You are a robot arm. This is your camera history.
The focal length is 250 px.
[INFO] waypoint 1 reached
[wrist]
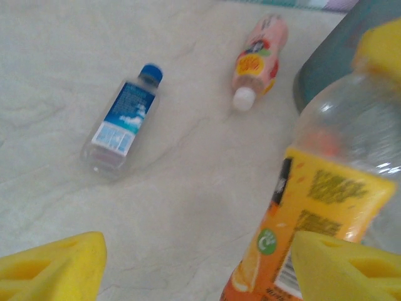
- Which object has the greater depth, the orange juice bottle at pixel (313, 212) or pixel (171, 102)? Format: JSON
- {"value": "pixel (171, 102)"}
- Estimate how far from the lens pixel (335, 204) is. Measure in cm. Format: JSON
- {"value_cm": 13.0}
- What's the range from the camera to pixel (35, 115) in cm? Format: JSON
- {"value_cm": 31.5}
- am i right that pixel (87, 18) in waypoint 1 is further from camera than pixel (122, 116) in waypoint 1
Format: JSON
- {"value": true}
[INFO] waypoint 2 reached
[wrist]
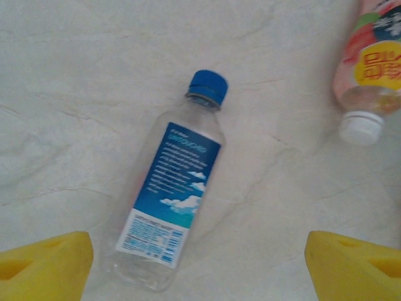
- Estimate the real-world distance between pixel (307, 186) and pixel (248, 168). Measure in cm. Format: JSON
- {"value_cm": 6.5}
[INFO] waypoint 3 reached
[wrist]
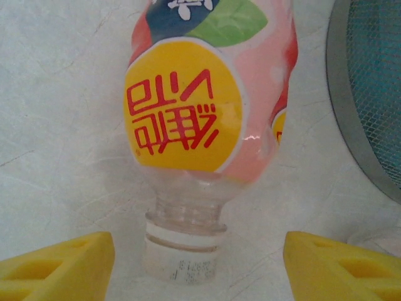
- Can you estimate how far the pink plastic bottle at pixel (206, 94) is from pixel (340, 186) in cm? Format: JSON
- {"value_cm": 13.5}
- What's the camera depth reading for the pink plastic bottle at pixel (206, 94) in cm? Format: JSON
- {"value_cm": 7.1}
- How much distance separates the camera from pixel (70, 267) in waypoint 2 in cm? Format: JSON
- {"value_cm": 7.8}
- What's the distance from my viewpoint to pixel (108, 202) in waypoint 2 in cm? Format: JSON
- {"value_cm": 20.5}
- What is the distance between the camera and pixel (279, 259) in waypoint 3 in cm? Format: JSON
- {"value_cm": 14.8}
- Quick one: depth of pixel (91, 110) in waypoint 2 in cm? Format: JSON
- {"value_cm": 20.9}
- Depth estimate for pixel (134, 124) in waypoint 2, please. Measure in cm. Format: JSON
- {"value_cm": 21.5}
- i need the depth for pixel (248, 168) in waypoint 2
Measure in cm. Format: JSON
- {"value_cm": 23.2}
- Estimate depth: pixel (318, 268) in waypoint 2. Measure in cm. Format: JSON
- {"value_cm": 8.5}
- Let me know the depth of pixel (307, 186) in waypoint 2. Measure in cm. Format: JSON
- {"value_cm": 24.3}
